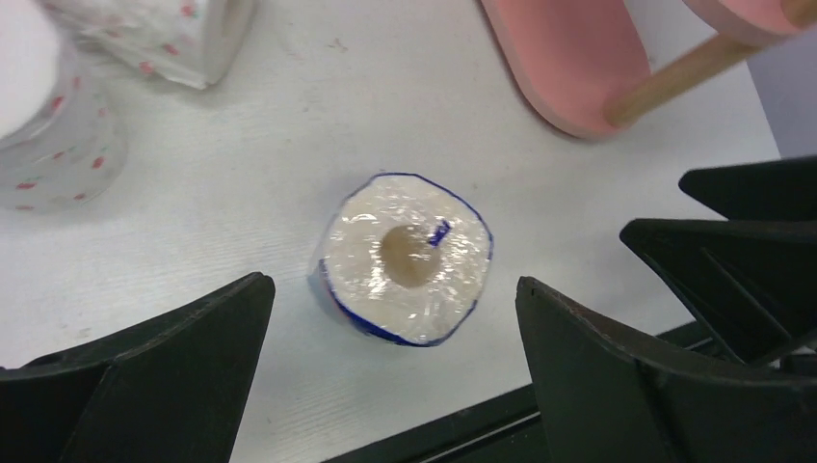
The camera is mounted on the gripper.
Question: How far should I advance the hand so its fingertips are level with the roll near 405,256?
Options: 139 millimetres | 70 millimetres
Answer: 70 millimetres

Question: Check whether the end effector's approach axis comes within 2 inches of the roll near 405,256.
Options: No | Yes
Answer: No

